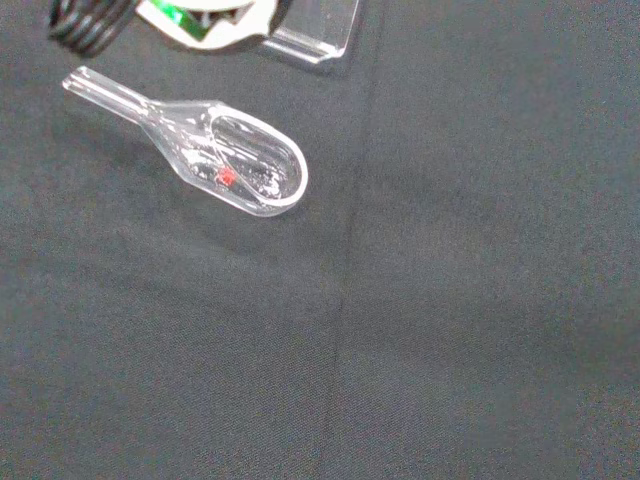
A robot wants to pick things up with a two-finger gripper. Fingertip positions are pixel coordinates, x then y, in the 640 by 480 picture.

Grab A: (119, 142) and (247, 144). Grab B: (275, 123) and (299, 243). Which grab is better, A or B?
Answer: B

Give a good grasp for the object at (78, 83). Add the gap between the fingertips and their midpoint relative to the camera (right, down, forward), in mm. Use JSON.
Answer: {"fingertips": [[197, 210], [256, 105]], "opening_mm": 62, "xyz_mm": [-40, -37, 258]}

